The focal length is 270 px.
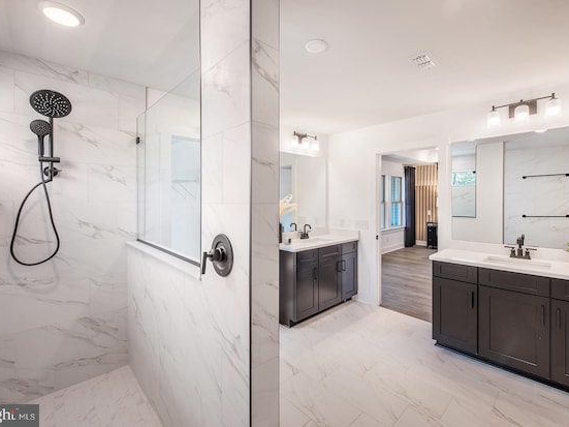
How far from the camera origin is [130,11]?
161 cm

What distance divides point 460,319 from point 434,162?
18.3 ft

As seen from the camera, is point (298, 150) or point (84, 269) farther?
point (298, 150)

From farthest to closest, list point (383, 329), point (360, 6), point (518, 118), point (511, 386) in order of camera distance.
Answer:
point (383, 329) → point (518, 118) → point (511, 386) → point (360, 6)

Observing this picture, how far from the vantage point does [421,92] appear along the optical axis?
2.59 meters

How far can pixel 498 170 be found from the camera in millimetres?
2750

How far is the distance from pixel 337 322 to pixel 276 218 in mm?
2620

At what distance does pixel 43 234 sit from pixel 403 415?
2965mm

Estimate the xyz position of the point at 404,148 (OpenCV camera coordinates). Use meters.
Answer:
(1.56, -0.84, 3.45)

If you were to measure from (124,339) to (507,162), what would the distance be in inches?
161

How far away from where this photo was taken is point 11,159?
2.10 metres

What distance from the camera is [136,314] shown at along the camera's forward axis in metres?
2.33

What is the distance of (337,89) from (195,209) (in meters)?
1.84

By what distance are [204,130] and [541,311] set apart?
2.78m

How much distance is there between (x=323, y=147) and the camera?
432 cm

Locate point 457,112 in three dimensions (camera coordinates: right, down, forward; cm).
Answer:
(198, -115, 298)

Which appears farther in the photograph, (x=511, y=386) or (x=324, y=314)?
(x=324, y=314)

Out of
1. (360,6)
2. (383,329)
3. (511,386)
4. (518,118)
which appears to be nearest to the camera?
(360,6)

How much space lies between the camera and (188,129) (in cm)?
181

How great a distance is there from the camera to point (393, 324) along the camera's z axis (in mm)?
3196

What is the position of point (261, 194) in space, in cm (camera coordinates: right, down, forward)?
(-8, -7, 107)

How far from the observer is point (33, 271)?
2206 mm

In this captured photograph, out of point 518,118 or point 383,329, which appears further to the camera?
point 383,329
